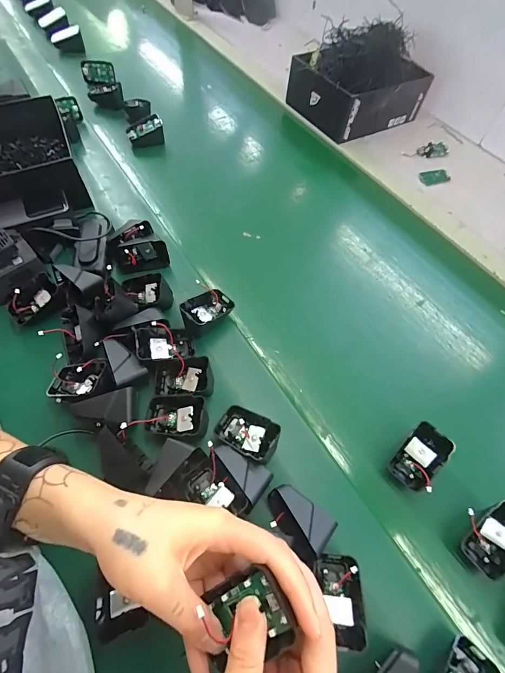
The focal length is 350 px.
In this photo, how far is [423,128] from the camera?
767 mm

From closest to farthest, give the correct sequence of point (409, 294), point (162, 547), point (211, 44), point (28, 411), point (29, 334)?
point (162, 547), point (28, 411), point (29, 334), point (409, 294), point (211, 44)

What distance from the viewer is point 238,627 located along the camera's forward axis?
0.200 meters

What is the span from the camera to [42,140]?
59.0 cm

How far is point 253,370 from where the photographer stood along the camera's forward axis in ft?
1.486

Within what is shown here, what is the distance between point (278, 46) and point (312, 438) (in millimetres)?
1084

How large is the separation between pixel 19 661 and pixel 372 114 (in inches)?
35.97

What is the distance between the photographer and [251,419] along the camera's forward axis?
39.0 cm

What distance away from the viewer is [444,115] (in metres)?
0.830

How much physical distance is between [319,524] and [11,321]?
0.442m

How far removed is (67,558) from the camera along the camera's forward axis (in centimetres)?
33.7

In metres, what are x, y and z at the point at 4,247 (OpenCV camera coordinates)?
(-0.325, -0.116, 0.457)

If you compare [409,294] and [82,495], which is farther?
[409,294]

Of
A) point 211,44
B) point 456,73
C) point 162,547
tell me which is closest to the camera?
point 162,547

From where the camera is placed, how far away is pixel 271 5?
1.071 meters

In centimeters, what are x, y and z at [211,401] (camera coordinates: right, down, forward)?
(-5.0, 8.0, 42.9)

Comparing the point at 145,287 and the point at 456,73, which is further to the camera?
the point at 456,73

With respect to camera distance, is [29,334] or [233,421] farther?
[29,334]

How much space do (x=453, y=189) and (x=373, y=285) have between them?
1.034 ft

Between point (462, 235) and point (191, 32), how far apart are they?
101.6cm

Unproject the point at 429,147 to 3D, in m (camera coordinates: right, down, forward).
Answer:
(0.365, -0.392, 0.724)

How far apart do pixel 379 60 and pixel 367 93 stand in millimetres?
52

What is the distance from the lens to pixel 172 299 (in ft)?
1.572
